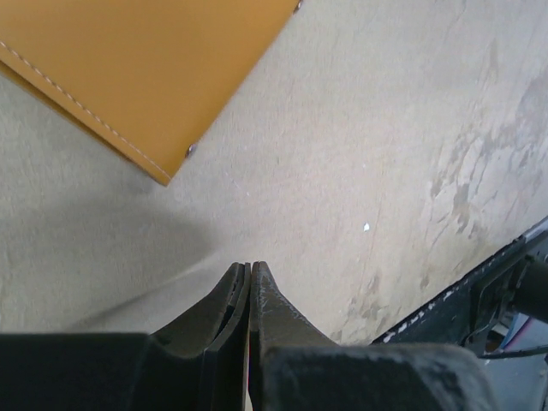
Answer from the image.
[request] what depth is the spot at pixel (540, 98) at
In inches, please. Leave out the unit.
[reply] 14.1
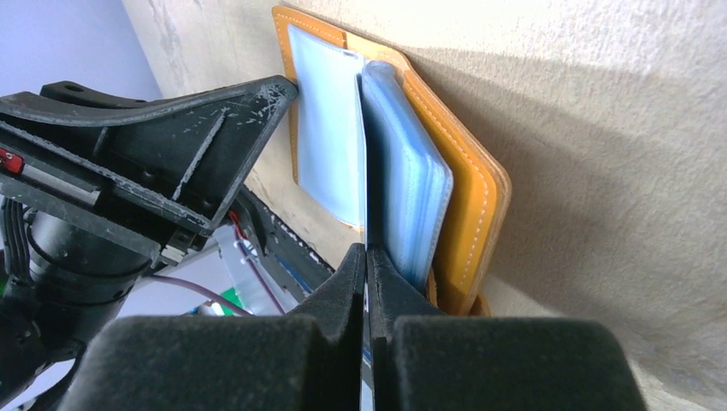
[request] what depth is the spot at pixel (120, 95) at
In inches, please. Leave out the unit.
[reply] 23.1
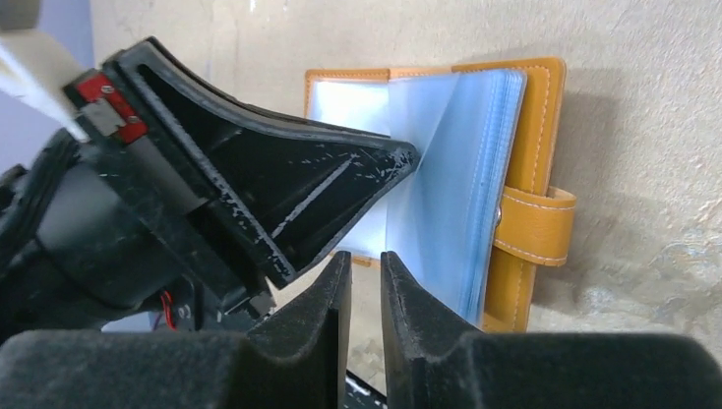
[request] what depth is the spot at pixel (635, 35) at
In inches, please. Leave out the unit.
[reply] 5.5
